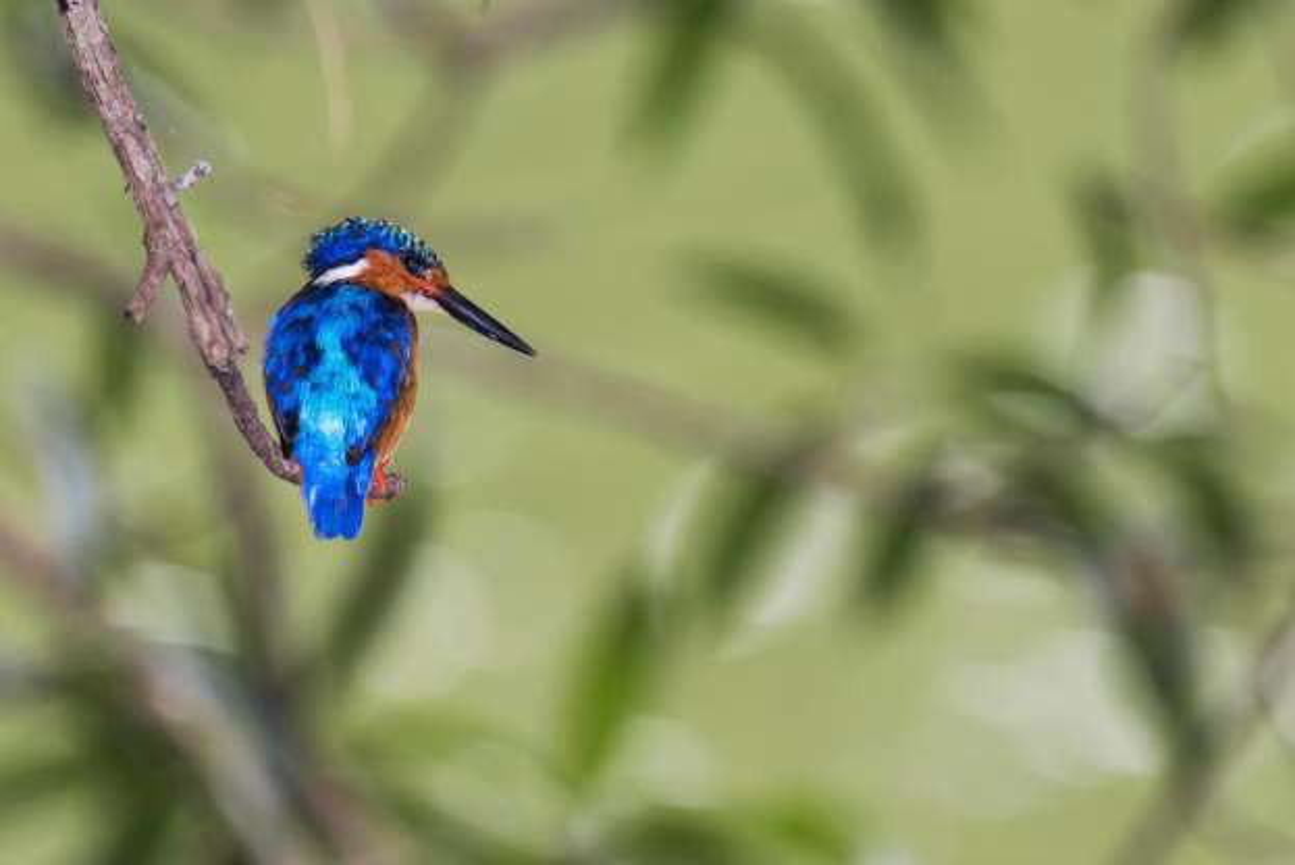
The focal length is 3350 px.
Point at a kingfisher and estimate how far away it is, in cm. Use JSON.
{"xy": [356, 362], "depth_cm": 100.6}
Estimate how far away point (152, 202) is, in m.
0.794
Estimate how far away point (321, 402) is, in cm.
100.0
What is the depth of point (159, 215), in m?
0.794
